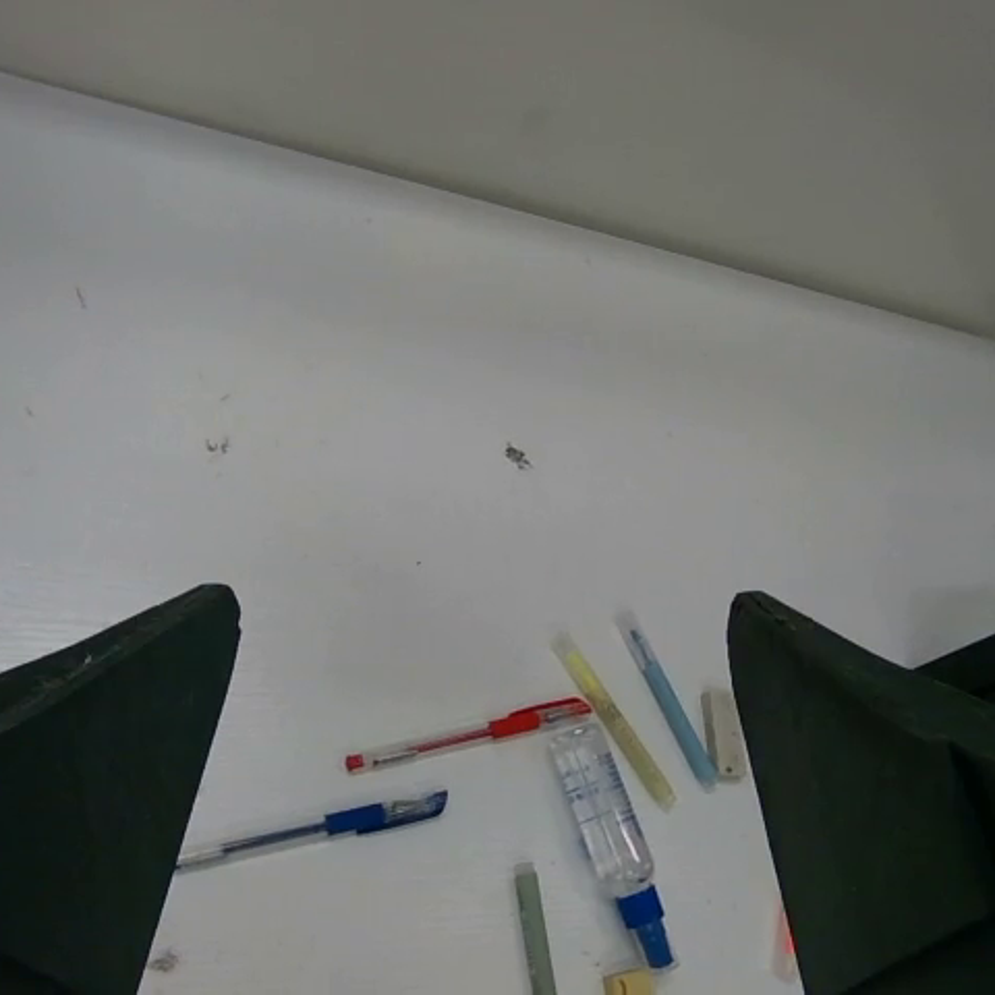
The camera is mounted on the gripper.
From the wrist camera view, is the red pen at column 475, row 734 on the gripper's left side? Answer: yep
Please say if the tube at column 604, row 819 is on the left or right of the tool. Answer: right
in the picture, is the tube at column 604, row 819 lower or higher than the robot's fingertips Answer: lower
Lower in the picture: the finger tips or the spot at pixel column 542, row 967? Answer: the spot at pixel column 542, row 967
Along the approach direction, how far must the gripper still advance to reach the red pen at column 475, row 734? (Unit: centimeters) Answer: 11.0 cm
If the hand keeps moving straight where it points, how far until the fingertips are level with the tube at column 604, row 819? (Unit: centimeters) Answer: 7.0 cm
